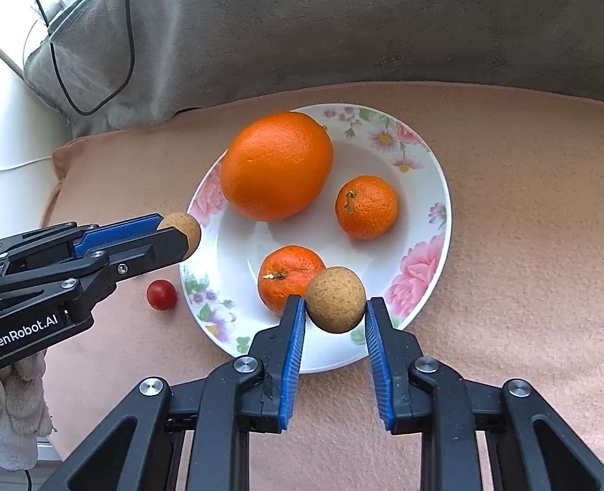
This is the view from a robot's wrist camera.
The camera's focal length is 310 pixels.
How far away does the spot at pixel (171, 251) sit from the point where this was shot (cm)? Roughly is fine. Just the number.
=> 15
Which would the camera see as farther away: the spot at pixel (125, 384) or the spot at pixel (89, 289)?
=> spot at pixel (125, 384)
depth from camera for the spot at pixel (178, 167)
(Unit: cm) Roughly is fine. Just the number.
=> 30
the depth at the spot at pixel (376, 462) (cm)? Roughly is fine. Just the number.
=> 14
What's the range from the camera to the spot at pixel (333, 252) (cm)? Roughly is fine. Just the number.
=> 20
